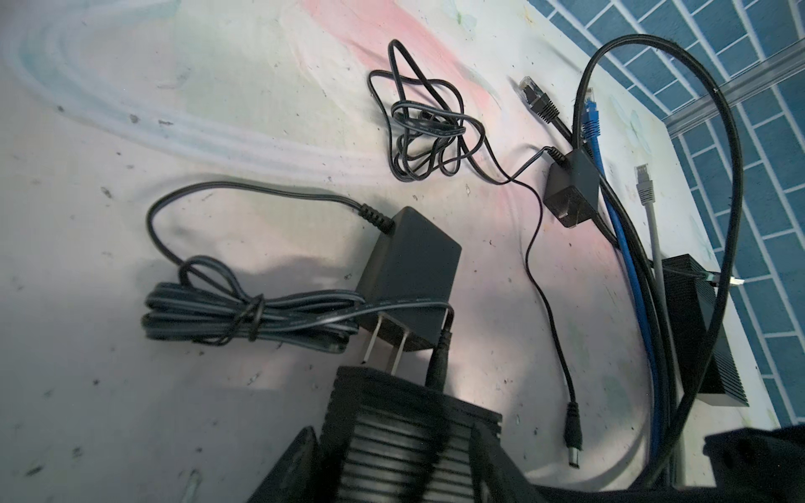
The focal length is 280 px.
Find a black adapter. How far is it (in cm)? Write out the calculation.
Pixel: (571, 187)
Edges: (557, 160), (587, 219)
Apparent span = sqrt((587 - 557)**2 + (219 - 160)**2) = 66 px
True span ~ 5.5 cm
Depth = focal length * true span / apparent span = 280 * 5.5 / 66 = 23.3 cm
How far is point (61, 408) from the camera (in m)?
0.077
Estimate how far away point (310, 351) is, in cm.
11.3
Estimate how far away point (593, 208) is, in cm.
22.3
